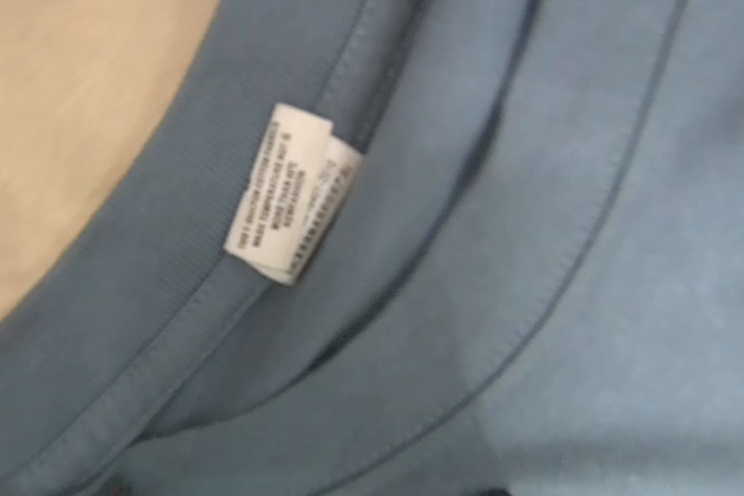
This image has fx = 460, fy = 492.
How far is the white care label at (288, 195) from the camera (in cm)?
8.1
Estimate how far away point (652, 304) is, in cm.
8.2
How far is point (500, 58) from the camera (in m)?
0.081
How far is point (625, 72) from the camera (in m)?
0.077
